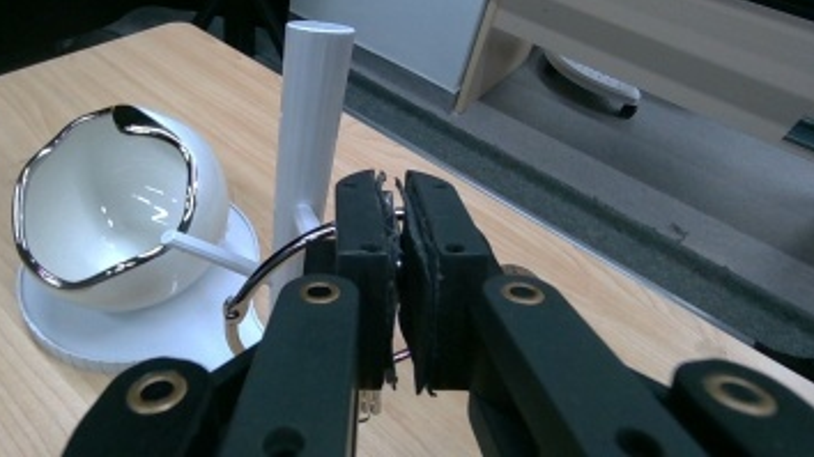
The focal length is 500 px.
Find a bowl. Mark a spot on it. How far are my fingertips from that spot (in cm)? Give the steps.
Where the fingertips would meet: pixel (385, 210), depth ≈ 11.2 cm
Bowl: pixel (123, 182), depth ≈ 36.6 cm
Ahead = object depth - fingertip depth = 36.6 - 11.2 = 25.4 cm
Right of the fingertips ≈ -17.2 cm
Down from the fingertips ≈ -0.5 cm
Total distance = √(ahead² + right² + down²) = √(25.4² + (-17.2)² + (-0.5)²) = 30.7 cm
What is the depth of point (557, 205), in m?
1.434
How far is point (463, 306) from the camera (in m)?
0.077
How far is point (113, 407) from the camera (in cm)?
5.4
